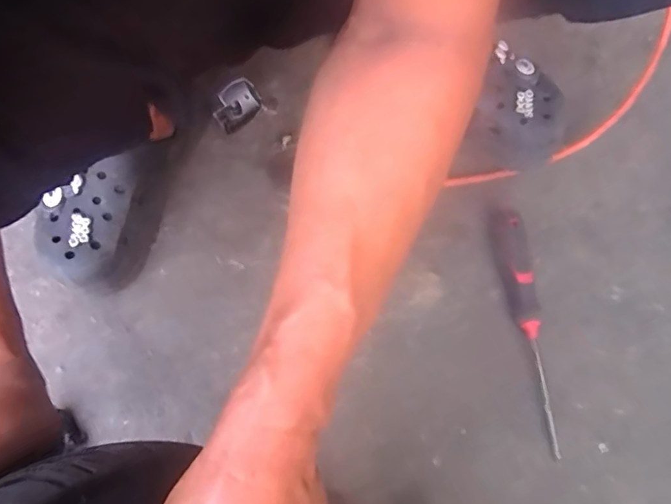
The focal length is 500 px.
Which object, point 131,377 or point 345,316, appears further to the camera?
point 131,377

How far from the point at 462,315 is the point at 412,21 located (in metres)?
0.311

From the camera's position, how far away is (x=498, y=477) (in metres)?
0.420

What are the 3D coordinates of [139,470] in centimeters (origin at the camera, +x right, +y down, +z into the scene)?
(-9.3, 10.4, 23.4)

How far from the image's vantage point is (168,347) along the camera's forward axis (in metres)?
0.478

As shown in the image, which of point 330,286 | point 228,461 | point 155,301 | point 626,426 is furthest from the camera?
point 155,301

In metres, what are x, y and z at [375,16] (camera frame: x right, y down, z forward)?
(0.018, -0.104, 0.227)

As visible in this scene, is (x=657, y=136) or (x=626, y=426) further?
(x=657, y=136)

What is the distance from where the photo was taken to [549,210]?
0.502m

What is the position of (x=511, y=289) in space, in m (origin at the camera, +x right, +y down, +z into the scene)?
(0.166, 0.035, 0.461)

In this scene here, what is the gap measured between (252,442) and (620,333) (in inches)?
15.87

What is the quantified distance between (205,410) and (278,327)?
28.4 centimetres

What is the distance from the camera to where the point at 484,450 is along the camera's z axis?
42.8 cm

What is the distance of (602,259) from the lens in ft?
1.597

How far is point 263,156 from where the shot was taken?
54.2 cm

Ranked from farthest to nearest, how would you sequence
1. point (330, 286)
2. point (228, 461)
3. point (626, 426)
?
point (626, 426)
point (330, 286)
point (228, 461)

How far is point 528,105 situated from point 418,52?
30.0 centimetres

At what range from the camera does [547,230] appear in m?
0.498

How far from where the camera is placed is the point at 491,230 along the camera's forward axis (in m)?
0.486

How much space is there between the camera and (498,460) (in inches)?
16.73

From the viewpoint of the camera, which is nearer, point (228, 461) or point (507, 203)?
point (228, 461)

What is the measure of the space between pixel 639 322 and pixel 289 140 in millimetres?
397

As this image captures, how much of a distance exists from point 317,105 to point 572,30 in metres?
0.491
